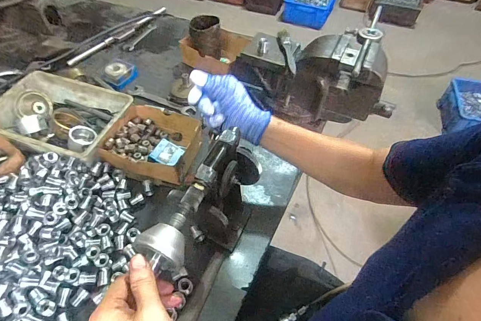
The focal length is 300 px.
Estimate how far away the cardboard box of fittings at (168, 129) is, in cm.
58.6
